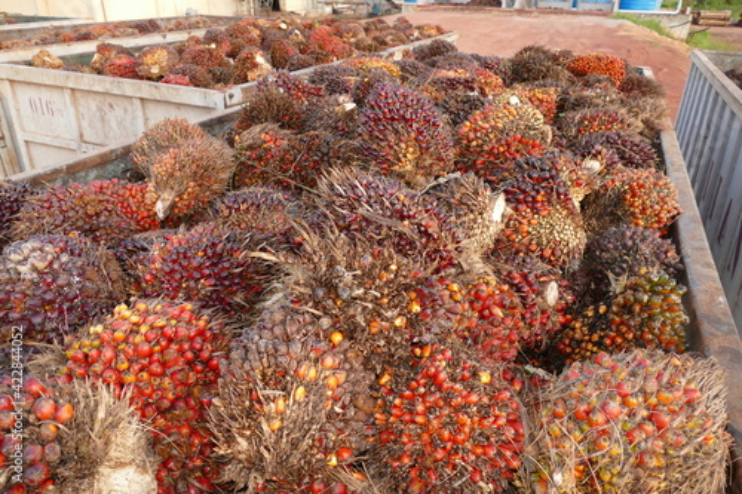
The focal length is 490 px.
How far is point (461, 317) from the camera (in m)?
1.59
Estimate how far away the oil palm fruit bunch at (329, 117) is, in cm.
284.2
